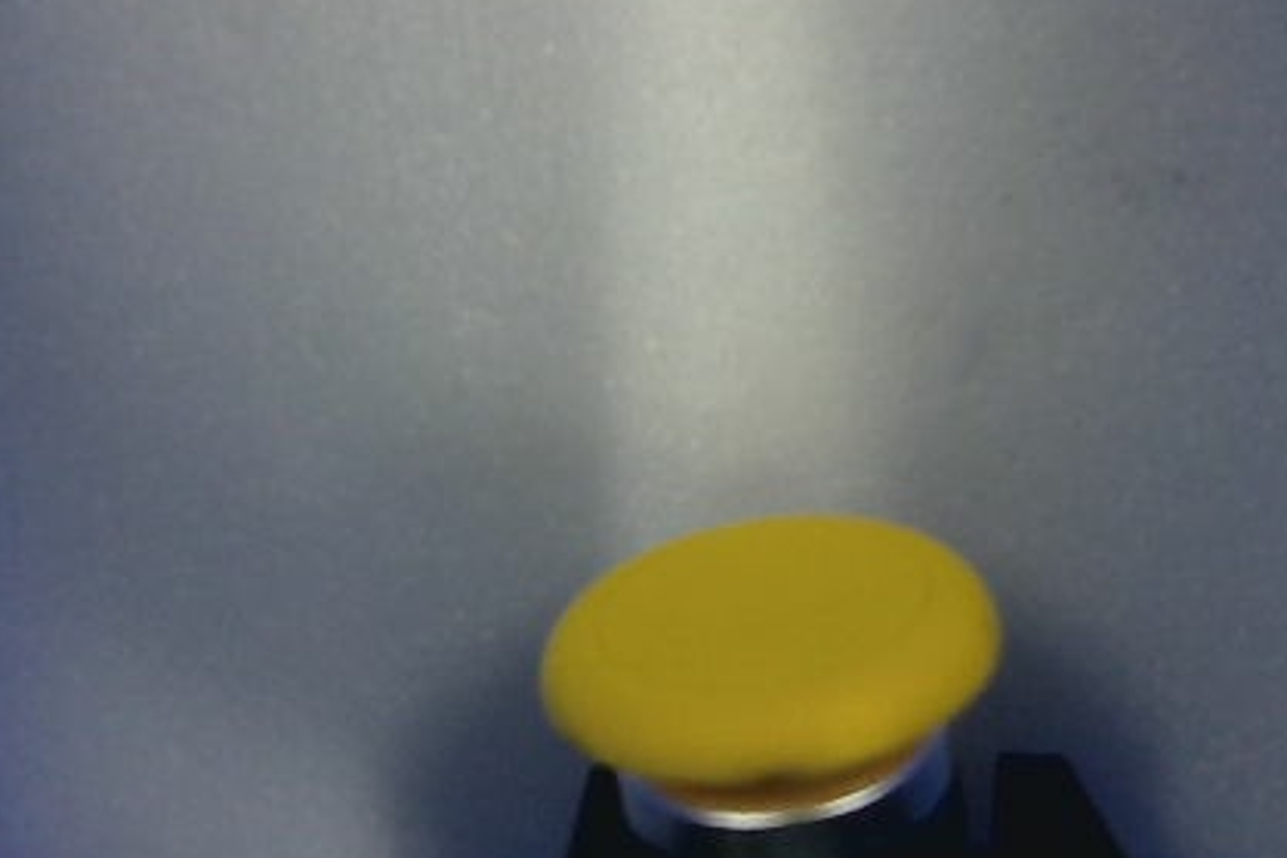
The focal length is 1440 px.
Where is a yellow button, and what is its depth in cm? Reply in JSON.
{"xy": [782, 652], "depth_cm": 12.5}
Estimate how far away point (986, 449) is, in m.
0.15
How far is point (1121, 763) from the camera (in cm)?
15.6
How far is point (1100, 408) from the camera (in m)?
0.14
